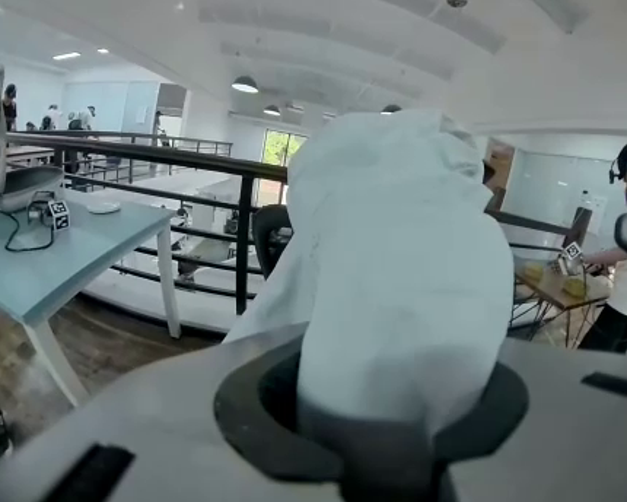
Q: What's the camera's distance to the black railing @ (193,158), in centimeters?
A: 105.9 cm
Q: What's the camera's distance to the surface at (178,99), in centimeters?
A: 492.8 cm
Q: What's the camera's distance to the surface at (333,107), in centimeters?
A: 630.4 cm
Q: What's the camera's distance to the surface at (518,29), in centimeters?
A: 126.6 cm
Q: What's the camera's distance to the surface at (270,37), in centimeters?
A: 356.5 cm
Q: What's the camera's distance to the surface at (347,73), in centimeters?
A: 441.7 cm
